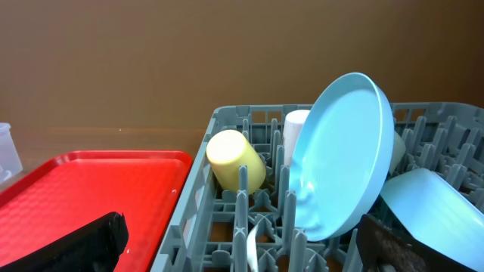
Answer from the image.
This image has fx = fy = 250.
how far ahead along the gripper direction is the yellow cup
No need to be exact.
about 203 millimetres
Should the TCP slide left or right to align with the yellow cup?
left
